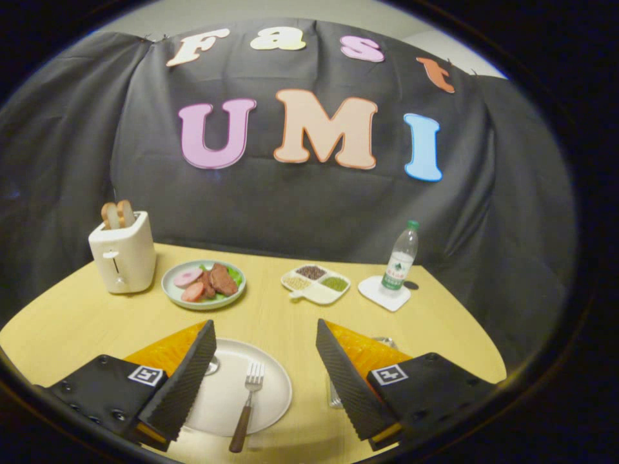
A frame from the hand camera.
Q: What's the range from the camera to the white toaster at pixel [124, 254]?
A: 0.308 metres
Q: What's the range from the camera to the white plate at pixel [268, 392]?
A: 0.208 metres
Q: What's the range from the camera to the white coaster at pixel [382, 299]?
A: 0.499 metres
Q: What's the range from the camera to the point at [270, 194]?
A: 0.691 metres
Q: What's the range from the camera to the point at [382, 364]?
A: 0.079 metres
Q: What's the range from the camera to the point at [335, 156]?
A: 0.663 metres
